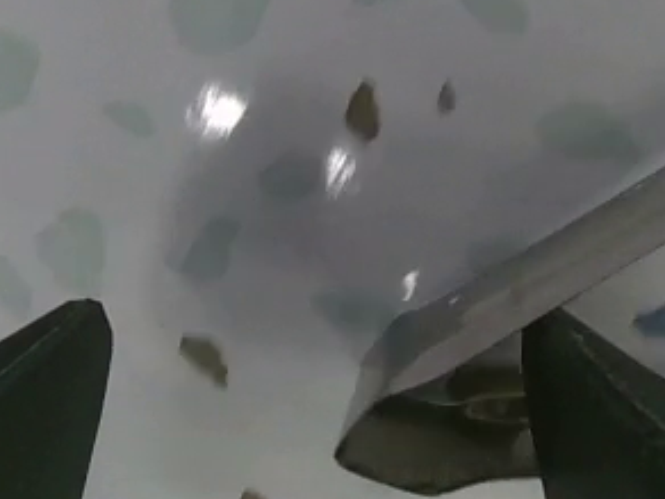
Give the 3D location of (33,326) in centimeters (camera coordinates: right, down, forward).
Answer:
(-4.3, 1.1, 12.9)

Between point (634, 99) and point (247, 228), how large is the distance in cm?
7.1

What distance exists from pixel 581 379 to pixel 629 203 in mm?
42

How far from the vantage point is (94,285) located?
0.576ft

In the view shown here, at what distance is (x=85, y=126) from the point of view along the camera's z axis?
0.162m

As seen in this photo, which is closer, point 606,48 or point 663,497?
point 663,497

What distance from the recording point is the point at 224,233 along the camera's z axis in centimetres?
16.5

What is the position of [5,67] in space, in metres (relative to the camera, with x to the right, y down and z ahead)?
(-0.059, -0.033, 0.161)

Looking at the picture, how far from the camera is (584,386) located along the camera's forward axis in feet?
0.367

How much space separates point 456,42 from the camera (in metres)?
0.141

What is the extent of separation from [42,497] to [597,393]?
73 millimetres

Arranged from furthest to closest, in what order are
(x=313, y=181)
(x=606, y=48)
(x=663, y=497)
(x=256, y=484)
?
(x=256, y=484)
(x=313, y=181)
(x=606, y=48)
(x=663, y=497)

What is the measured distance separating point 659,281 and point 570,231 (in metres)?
0.018

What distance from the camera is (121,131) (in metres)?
0.161

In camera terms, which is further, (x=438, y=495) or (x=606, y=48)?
(x=438, y=495)

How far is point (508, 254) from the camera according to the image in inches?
6.06

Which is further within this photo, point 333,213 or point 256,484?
point 256,484

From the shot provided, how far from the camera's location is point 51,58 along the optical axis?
0.158m

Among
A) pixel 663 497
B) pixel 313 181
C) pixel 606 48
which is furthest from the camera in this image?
pixel 313 181

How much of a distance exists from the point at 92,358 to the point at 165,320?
1.35 inches

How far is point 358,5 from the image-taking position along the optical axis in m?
0.142

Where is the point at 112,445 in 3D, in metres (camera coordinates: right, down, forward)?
(-0.046, 0.040, 0.191)

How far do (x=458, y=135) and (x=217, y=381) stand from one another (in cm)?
7.0
